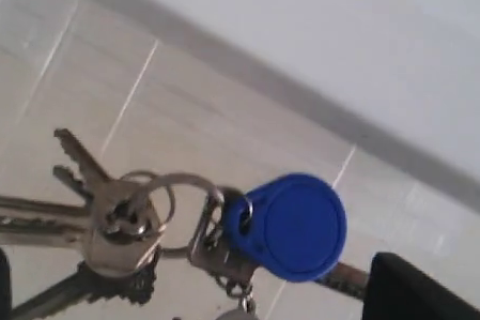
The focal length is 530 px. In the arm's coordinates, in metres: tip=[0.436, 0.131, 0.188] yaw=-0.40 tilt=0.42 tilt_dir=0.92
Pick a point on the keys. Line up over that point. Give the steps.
Keys: at (206, 238)
Spot straight below the gripper: (182, 259)
Gap right in the picture ≈ 0.006 m
Gap up in the picture ≈ 0.007 m
Picture right, in the arm's axes = (cos(yaw), sin(yaw)) = (cos(-0.40), sin(-0.40)) = (0.921, -0.389)
Picture up, in the arm's axes = (-sin(yaw), cos(yaw)) = (0.389, 0.921)
Move = gap right × picture right + gap up × picture up = 0.006 × (0.921, -0.389) + 0.007 × (0.389, 0.921) = (0.008, 0.004) m
New position = tip + move = (0.436, 0.131) + (0.008, 0.004) = (0.444, 0.135) m
Length of the move = √(0.008² + 0.004²) = 0.009 m
Already lined up (within 0.02 m)? 0.009 < 0.02, so yes
